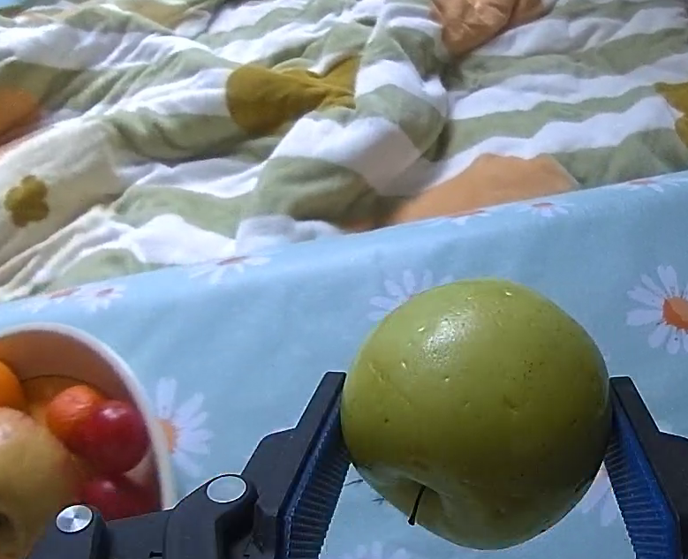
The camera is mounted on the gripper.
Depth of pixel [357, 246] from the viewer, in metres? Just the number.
0.318
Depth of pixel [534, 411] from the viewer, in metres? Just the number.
0.085
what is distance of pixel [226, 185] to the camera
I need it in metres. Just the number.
0.623
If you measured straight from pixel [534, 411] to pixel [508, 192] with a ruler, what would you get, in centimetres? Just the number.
45.2
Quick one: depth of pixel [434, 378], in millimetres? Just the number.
89
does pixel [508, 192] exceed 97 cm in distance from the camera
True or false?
False.
